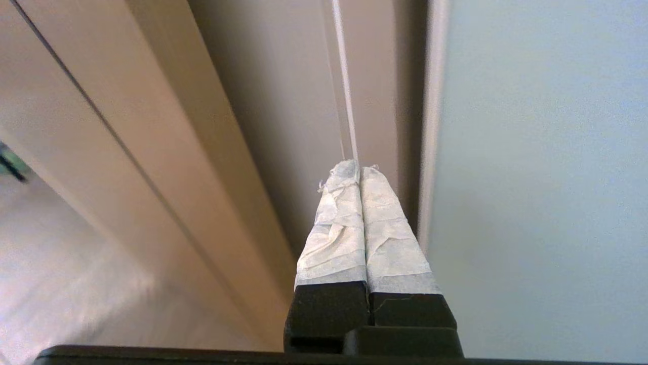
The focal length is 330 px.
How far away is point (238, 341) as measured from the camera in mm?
973

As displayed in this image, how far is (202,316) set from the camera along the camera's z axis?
105.8 cm

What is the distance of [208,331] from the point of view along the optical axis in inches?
40.09

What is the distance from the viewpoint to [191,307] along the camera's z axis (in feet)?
3.547
